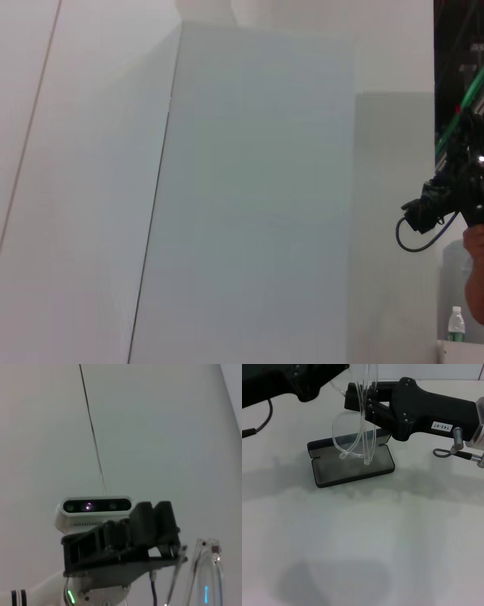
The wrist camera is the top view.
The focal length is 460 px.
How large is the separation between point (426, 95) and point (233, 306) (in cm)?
160.9

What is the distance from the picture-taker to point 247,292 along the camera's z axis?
85.7 cm

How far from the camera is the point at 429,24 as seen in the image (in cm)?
216.7

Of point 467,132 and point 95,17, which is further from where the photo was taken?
point 467,132

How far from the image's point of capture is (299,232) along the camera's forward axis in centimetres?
88.4

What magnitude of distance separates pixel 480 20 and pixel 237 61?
477.4cm

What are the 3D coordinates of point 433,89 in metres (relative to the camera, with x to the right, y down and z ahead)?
(0.875, -0.425, 2.079)

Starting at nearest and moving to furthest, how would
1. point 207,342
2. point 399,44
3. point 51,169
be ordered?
point 51,169, point 207,342, point 399,44

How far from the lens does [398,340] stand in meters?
1.80

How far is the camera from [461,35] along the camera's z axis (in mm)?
5058

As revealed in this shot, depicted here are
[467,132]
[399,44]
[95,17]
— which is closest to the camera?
[95,17]

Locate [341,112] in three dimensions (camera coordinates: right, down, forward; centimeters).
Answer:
(21.4, -14.8, 95.4)

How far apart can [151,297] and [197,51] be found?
52.4 centimetres

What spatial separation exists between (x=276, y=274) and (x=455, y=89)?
570.1cm

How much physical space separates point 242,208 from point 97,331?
34.2cm

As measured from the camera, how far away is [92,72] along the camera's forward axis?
0.68 meters

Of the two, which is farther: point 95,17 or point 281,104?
point 281,104

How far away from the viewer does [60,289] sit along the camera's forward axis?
617mm

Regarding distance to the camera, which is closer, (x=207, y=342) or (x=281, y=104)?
(x=207, y=342)

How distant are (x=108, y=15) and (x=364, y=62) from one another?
1.65 m

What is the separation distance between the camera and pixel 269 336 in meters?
0.83

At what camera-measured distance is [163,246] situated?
0.89 metres

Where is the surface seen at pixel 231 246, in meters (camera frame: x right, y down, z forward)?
(-0.010, 0.120, 0.882)
